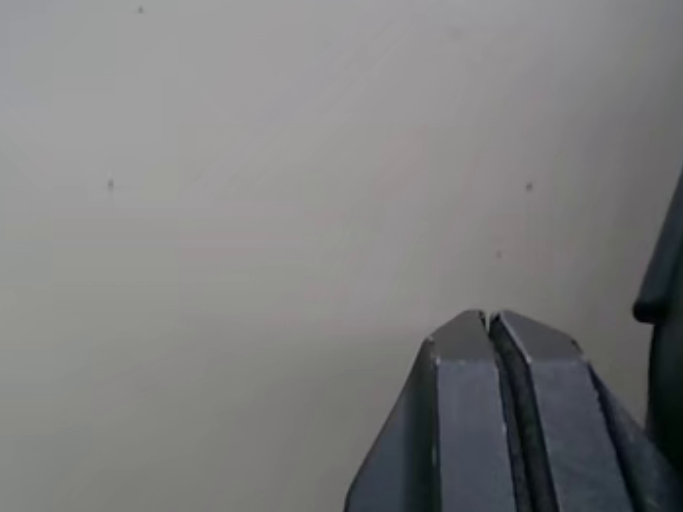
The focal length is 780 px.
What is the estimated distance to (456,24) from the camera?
0.144 meters

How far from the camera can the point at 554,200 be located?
117 mm

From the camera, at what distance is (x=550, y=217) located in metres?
0.116

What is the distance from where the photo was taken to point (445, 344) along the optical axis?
0.255ft

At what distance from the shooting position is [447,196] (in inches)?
4.79

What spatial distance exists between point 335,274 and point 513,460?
0.181 feet

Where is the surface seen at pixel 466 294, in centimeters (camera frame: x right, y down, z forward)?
(1.8, 0.6, 11.0)

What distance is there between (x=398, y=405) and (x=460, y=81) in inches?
3.06

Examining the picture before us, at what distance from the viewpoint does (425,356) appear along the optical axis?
76 mm

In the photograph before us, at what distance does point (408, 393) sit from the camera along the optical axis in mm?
75

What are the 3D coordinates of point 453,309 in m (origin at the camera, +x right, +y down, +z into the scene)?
(0.016, 0.008, 0.109)

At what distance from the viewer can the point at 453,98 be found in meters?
0.134

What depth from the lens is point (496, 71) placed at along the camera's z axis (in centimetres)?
13.5

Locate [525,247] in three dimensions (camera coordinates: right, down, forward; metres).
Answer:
(0.027, -0.001, 0.113)
